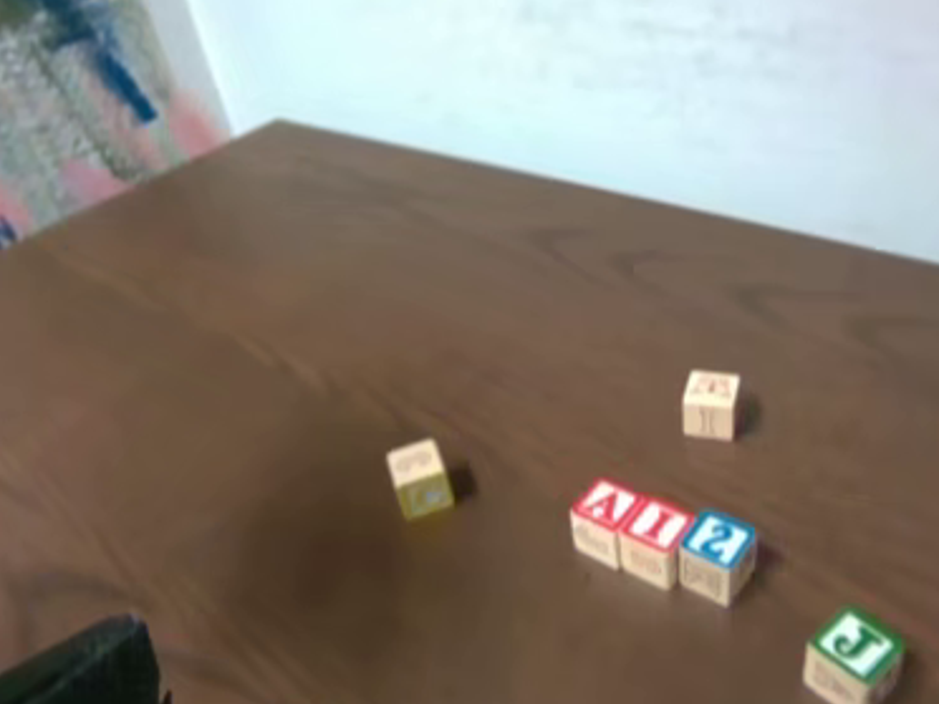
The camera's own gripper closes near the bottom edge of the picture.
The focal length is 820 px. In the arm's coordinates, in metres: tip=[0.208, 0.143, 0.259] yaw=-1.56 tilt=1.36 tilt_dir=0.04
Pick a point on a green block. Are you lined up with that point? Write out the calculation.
Green block: at (859, 644)
Where the gripper would land, going straight down: below the image
Gap right in the image ≈ 0.103 m
Gap up in the image ≈ 0.161 m
Image right, in the arm's axes = (cos(yaw), sin(yaw)) = (cos(-1.56), sin(-1.56)) = (0.011, -1.000)
Image up, in the arm's axes = (-sin(yaw), cos(yaw)) = (1.000, 0.011)
Move = gap right × image right + gap up × image up = 0.103 × (0.011, -1.000) + 0.161 × (1.000, 0.011) = (0.162, -0.101) m
Goal = tip + move = (0.208, 0.143) + (0.162, -0.101) = (0.370, 0.042) m
Length of the move = √(0.162² + (-0.101)²) = 0.191 m
Lined up (within 0.02 m)? 0.191 ≥ 0.02, so no
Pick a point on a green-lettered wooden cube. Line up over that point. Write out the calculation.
Green-lettered wooden cube: at (420, 483)
Where the gripper would land, going straight down: below the image
Gap right in the image ≈ -0.108 m
Gap up in the image ≈ 0.285 m
Image right, in the arm's axes = (cos(yaw), sin(yaw)) = (cos(-1.56), sin(-1.56)) = (0.011, -1.000)
Image up, in the arm's axes = (-sin(yaw), cos(yaw)) = (1.000, 0.011)
Move = gap right × image right + gap up × image up = -0.108 × (0.011, -1.000) + 0.285 × (1.000, 0.011) = (0.284, 0.111) m
Goal = tip + move = (0.208, 0.143) + (0.284, 0.111) = (0.492, 0.254) m
Length of the move = √(0.284² + 0.111²) = 0.305 m
Lined up before moving (within 0.02 m)? 0.305 ≥ 0.02, so no
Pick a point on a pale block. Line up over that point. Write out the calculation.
Pale block: at (713, 384)
Where the gripper would land, going straight down: below the image
Gap right in the image ≈ 0.068 m
Gap up in the image ≈ 0.344 m
Image right, in the arm's axes = (cos(yaw), sin(yaw)) = (cos(-1.56), sin(-1.56)) = (0.011, -1.000)
Image up, in the arm's axes = (-sin(yaw), cos(yaw)) = (1.000, 0.011)
Move = gap right × image right + gap up × image up = 0.068 × (0.011, -1.000) + 0.344 × (1.000, 0.011) = (0.345, -0.064) m
Goal = tip + move = (0.208, 0.143) + (0.345, -0.064) = (0.553, 0.079) m
Length of the move = √(0.345² + (-0.064)²) = 0.351 m
Lined up before moving (within 0.02 m)? 0.351 ≥ 0.02, so no
